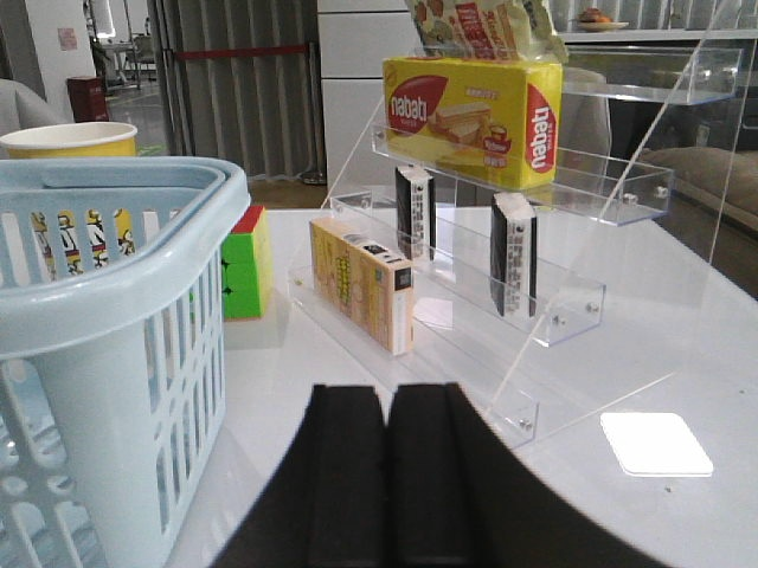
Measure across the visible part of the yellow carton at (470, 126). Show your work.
Physical size: about 9.4 cm
Edges: (468, 177), (473, 60)
Size in the image = sqrt((473 - 468)^2 + (177 - 60)^2) = 117 px
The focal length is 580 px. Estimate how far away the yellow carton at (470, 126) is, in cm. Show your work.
Distance from the camera = focal length * physical size / size in the image = 580 * 9.4 / 117 = 46.6 cm
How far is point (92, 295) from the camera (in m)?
0.204
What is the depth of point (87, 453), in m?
0.245
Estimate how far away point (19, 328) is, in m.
0.194
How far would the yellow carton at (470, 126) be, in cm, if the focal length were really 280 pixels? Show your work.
Distance from the camera = focal length * physical size / size in the image = 280 * 9.4 / 117 = 22.5 cm
